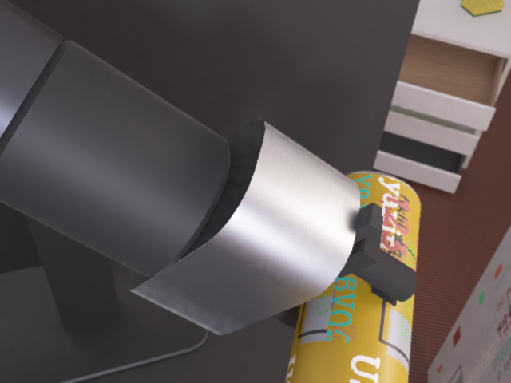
the surface at column 412, row 353 distance to camera (millimetres)	1468
the surface at column 331, row 294 distance to camera (millimetres)	274
the surface at column 297, row 219 distance to camera (millimetres)	222
the surface at column 65, row 368 distance to camera (millimetres)	569
